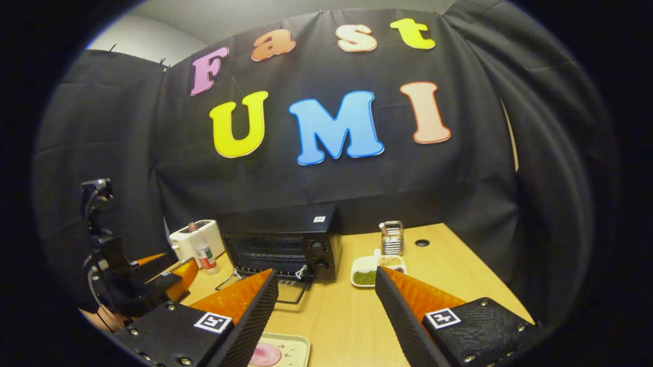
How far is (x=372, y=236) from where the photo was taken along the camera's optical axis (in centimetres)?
73.5

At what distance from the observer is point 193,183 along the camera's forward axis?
2.813ft

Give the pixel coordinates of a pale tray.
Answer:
(288, 359)

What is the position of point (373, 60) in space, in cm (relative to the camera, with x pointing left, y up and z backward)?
(-20.1, 59.2, -67.7)

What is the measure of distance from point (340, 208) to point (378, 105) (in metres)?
0.480

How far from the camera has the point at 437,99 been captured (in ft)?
2.156

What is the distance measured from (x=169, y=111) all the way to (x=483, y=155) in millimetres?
1683

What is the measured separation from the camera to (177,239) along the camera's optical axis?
0.547m

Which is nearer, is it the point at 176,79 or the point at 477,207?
the point at 477,207

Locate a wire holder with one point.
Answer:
(392, 238)

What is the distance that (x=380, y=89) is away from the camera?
686 millimetres

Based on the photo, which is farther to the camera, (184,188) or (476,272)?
(184,188)

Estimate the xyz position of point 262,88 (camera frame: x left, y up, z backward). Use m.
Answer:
(0.279, 0.476, -0.753)

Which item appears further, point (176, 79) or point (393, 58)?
point (176, 79)

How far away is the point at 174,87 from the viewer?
85.8 cm

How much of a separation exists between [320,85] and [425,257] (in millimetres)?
796

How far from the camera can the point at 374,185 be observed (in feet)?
2.385

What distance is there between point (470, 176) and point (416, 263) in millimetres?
489

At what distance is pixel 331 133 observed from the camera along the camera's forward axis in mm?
724
